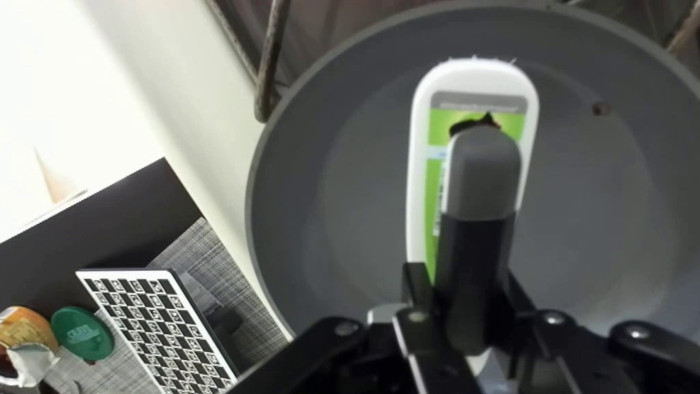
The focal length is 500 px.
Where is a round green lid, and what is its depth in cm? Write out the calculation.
Location: (83, 335)
Opposite edges: (54, 313), (110, 353)
Span in the image = √((110 − 54)² + (353 − 313)²) = 69 px
Physical span ≈ 9.0 cm
Distance from the camera = focal length × physical span / span in the image = 500 × 9.0 / 69 = 65.2 cm
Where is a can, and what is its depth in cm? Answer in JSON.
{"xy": [20, 328], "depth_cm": 66.4}
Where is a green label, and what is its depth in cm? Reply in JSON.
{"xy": [465, 110], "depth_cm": 14.9}
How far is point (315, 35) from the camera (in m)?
0.269
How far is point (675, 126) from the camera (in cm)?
18.7
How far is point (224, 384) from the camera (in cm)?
59.2
